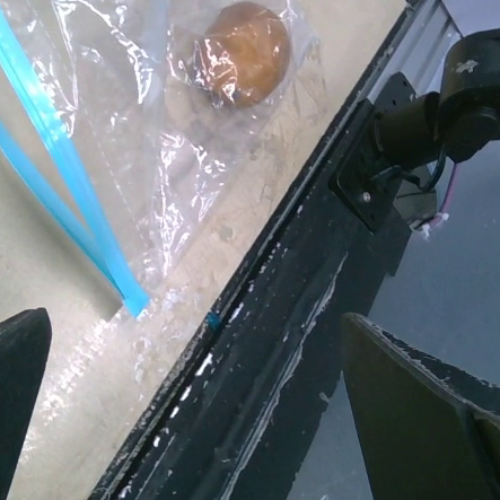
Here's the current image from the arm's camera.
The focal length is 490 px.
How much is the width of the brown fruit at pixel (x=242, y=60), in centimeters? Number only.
6.4
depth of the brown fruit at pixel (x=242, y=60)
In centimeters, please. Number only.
35.1
